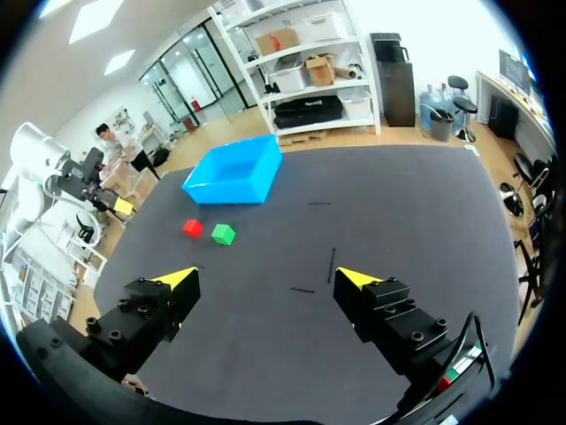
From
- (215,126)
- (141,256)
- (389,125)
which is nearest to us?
(141,256)

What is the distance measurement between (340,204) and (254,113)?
3172 millimetres

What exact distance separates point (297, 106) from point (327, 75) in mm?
564

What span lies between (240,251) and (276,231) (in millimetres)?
77

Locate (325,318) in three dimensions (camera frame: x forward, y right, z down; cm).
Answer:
(21.2, 6.9, 14.9)

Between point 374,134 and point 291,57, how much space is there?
1098 mm

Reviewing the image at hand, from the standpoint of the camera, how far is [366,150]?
389mm

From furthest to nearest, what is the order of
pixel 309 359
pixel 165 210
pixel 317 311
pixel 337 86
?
1. pixel 337 86
2. pixel 165 210
3. pixel 317 311
4. pixel 309 359

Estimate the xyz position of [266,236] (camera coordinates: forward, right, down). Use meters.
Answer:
(0.343, -0.012, 0.055)

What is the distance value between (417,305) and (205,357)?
12.88 inches

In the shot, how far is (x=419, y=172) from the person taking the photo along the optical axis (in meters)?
0.291

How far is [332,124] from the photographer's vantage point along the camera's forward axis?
1636 mm

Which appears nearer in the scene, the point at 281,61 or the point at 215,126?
the point at 281,61

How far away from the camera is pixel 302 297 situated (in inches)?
9.62

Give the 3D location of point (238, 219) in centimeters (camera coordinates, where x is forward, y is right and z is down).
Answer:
(40.2, -7.6, 2.7)

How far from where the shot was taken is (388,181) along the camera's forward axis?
12.29 inches

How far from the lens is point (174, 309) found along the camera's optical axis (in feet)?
0.239

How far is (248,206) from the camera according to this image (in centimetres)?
41.6

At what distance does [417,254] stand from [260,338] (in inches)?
10.24

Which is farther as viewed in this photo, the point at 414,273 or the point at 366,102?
the point at 366,102

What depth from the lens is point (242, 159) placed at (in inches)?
20.62

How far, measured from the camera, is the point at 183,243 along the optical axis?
16.51 inches

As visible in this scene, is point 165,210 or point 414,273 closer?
point 414,273
